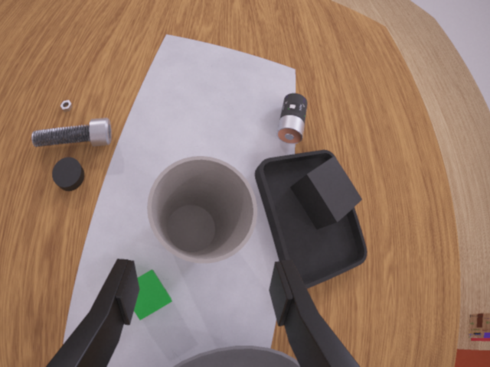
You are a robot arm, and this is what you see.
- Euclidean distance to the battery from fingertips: 0.25 m
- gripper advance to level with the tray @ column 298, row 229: 0.16 m
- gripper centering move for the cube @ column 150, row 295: left 0.05 m, down 0.09 m
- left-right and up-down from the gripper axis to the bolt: left 0.14 m, up 0.02 m
